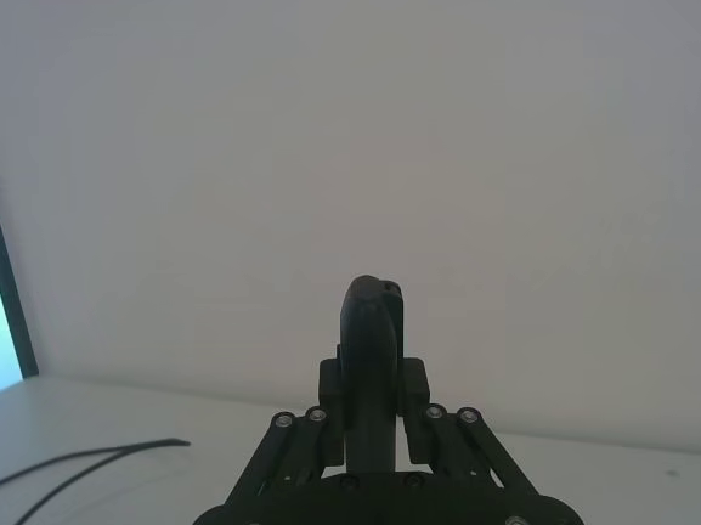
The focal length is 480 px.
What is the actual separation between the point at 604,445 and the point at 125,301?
0.639 metres

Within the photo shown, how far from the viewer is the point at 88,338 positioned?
0.727 metres

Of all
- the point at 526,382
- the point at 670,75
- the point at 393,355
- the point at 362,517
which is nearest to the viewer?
the point at 362,517

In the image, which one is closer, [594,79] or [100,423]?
[594,79]

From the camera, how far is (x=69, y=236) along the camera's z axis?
0.680m

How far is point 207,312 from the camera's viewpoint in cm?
64.5

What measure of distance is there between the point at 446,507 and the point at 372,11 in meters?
0.485

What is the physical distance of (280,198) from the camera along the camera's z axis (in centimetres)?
56.7

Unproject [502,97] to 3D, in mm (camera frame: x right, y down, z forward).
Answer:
(149, -161, 468)

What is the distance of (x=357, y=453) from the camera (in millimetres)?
157

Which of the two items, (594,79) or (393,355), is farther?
(594,79)

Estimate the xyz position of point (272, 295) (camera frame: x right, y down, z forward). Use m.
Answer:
(-0.099, 0.043, 0.607)

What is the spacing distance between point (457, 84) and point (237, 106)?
0.812 ft

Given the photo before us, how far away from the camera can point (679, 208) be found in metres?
0.449

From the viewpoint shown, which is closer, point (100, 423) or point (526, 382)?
point (526, 382)

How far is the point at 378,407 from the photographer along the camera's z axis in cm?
15.5

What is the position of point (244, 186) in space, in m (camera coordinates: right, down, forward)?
(-0.127, -0.091, 0.577)

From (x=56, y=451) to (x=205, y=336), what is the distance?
21.6 centimetres

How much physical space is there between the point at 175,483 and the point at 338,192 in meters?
0.353

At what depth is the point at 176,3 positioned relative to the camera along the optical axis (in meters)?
0.538

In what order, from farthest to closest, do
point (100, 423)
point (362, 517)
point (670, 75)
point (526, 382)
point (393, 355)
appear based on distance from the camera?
point (100, 423), point (526, 382), point (670, 75), point (393, 355), point (362, 517)

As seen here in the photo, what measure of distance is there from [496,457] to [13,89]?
2.490 feet

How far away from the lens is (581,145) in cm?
45.9
